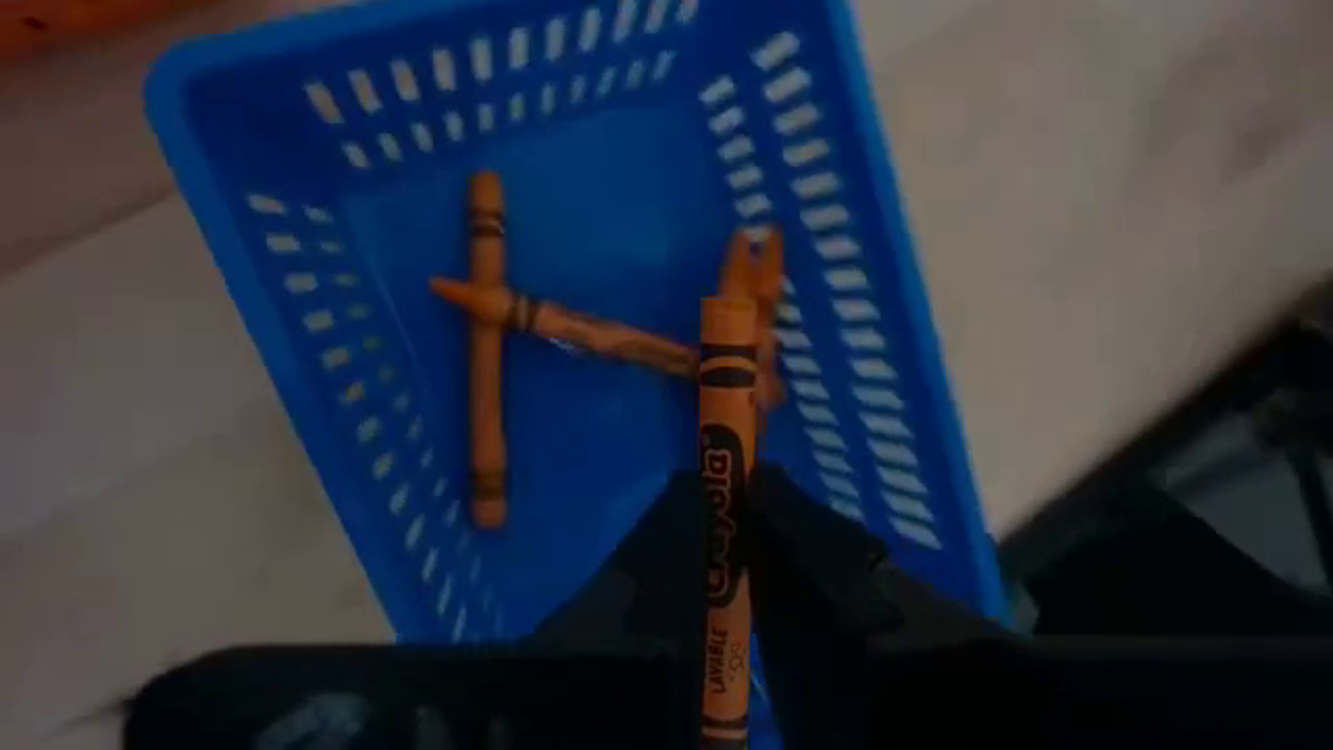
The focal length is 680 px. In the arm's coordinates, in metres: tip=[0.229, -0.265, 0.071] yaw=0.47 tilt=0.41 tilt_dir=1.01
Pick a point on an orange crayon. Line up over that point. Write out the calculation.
Orange crayon: at (730, 373)
Where the gripper would land: (611, 415)
Error right in the picture ~ -0.003 m
Error up in the picture ~ 0.022 m
Picture right, in the arm's axes = (cos(yaw), sin(yaw)) = (cos(0.47), sin(0.47)) = (0.892, 0.453)
Picture up, in the arm's axes = (-sin(yaw), cos(yaw)) = (-0.453, 0.892)
Move = error right * picture right + error up * picture up = -0.003 * (0.892, 0.453) + 0.022 * (-0.453, 0.892) = (-0.013, 0.018) m
New position = tip + move = (0.229, -0.265) + (-0.013, 0.018) = (0.216, -0.247) m
Length of the move = sqrt((-0.013)**2 + 0.018**2) = 0.022 m
Lined up before moving (within 0.02 m)? 0.022 >= 0.02, so no
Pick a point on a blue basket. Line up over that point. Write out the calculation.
Blue basket: at (669, 115)
Where the gripper would land: (611, 415)
Error right in the picture ~ 0.016 m
Error up in the picture ~ 0.077 m
Picture right, in the arm's axes = (cos(yaw), sin(yaw)) = (cos(0.47), sin(0.47)) = (0.892, 0.453)
Picture up, in the arm's axes = (-sin(yaw), cos(yaw)) = (-0.453, 0.892)
Move = error right * picture right + error up * picture up = 0.016 * (0.892, 0.453) + 0.077 * (-0.453, 0.892) = (-0.021, 0.076) m
New position = tip + move = (0.229, -0.265) + (-0.021, 0.076) = (0.208, -0.189) m
Length of the move = sqrt((-0.021)**2 + 0.076**2) = 0.079 m
Lined up before moving (within 0.02 m)? 0.079 >= 0.02, so no
